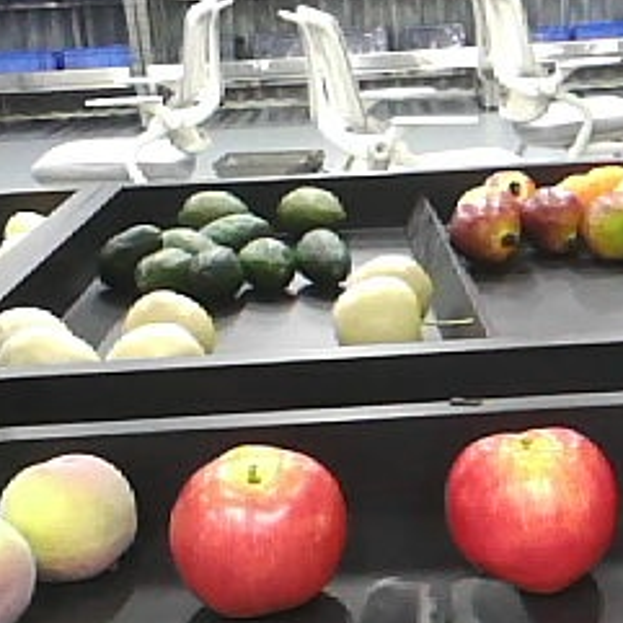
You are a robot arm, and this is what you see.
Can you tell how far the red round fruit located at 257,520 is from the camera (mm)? approximately 681 millimetres
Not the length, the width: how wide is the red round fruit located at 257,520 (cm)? approximately 9.7 centimetres
